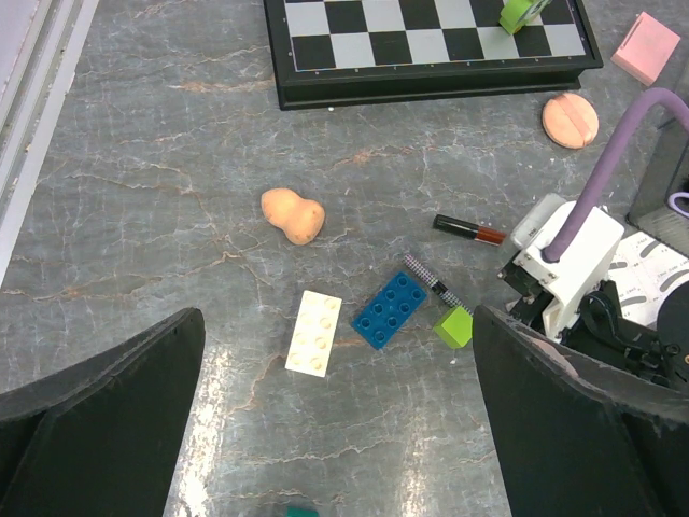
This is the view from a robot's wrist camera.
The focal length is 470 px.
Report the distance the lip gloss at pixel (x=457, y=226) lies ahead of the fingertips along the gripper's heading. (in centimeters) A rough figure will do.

Around 21 cm to go.

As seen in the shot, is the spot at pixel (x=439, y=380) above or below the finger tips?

The spot at pixel (x=439, y=380) appears below the finger tips in the shot.

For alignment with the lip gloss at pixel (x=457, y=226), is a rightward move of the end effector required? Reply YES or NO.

YES

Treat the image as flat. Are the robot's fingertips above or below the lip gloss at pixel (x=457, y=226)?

In the image, the robot's fingertips are below the lip gloss at pixel (x=457, y=226).

